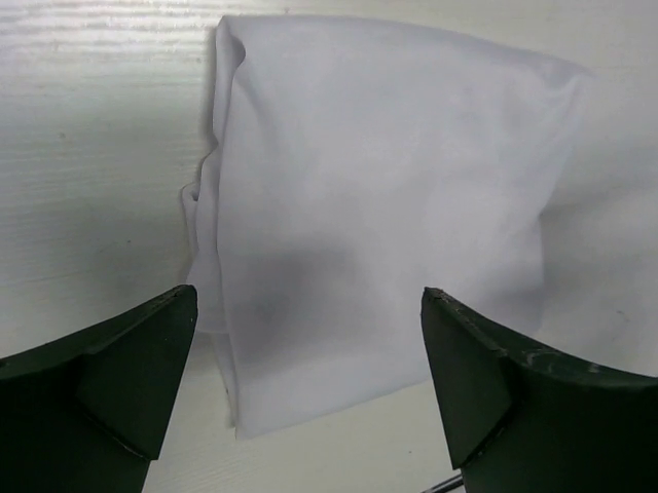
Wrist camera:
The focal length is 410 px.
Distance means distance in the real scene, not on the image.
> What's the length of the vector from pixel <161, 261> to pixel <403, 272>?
0.158m
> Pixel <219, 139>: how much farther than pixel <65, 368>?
0.122m
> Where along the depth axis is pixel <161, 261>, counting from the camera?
0.208m
